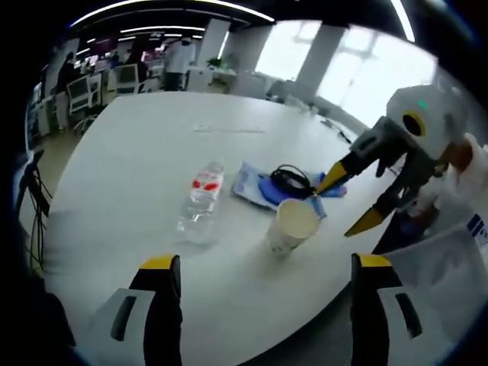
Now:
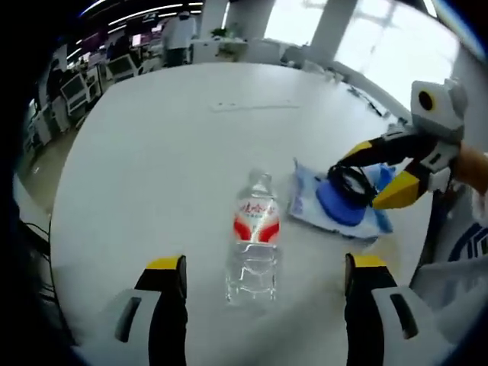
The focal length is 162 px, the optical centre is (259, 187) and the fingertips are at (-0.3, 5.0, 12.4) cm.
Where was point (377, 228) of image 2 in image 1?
[313, 213]
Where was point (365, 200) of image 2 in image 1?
[304, 194]
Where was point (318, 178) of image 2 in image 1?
[261, 176]
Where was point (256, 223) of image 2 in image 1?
[203, 182]
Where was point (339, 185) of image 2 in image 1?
[280, 182]
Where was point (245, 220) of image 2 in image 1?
[196, 181]
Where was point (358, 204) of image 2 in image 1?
[296, 195]
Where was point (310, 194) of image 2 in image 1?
[252, 183]
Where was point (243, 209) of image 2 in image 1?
[198, 175]
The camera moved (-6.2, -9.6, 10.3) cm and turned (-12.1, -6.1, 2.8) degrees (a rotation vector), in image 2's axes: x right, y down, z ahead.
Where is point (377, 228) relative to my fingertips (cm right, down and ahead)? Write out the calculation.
Match in image 1: (313, 213)
Lens distortion: too large to triangulate
Depth by eye ≈ 23.4 cm
Right of the camera ≈ 21.8 cm
Down from the camera ≈ 7.5 cm
Offset = (right, down, depth) - fingertips = (21.8, 7.5, 23.4) - (-0.3, 5.0, 12.4) = (22.1, 2.5, 11.0) cm
Between the fingers? no
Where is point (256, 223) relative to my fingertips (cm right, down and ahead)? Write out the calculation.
Match in image 1: (203, 182)
Lens distortion: small
Corrected for the turn = (203, 182) rotated by (12.1, 6.1, -2.8) degrees = (219, 150)
Shift in y = 150 - 223 = -73 px
Pixels from centre = 150 - 187 = -37 px
Depth = (focal length × move down - pixels from centre × move ahead) / shift = (162 × (-9.6) - (-37) × 10.3) / (-73) = (-1555.2 - (-381.1)) / (-73) = -1174.1 / (-73) = 16.1 cm
Right of the camera = (x - centre x) × depth / focal length = (256 - 259) × 16.1 / 162 = -0.3 cm
Down from the camera = (y - centre y) × depth / focal length = (223 - 187) × 16.1 / 162 = 3.6 cm
Offset = (right, down, depth) - fingertips = (-0.3, 3.6, 16.1) - (-0.3, 5.0, 12.4) = (0.0, -1.4, 3.7) cm
Between the fingers? no
